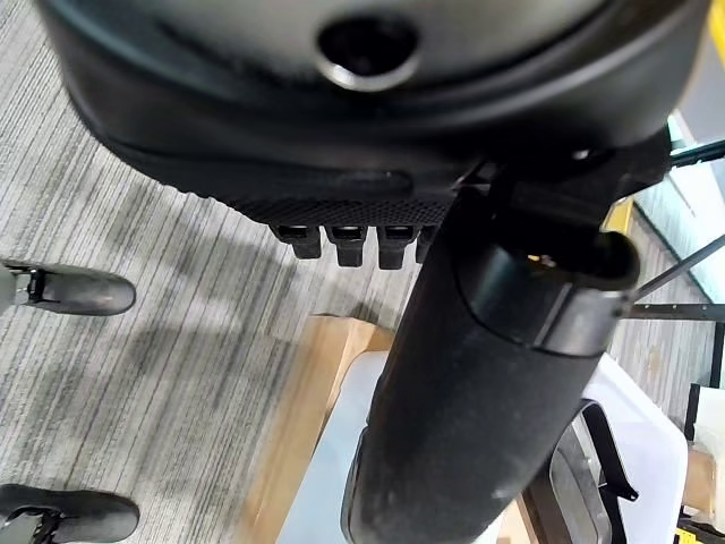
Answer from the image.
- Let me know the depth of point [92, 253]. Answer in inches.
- Estimated at 19.0 inches.
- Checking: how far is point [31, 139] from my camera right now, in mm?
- About 449 millimeters.
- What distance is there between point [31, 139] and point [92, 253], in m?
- I get 0.165 meters.
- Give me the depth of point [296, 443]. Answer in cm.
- Estimated at 53.4 centimeters.
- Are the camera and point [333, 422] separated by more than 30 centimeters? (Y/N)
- Y
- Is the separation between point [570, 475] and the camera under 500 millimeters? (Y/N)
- Y
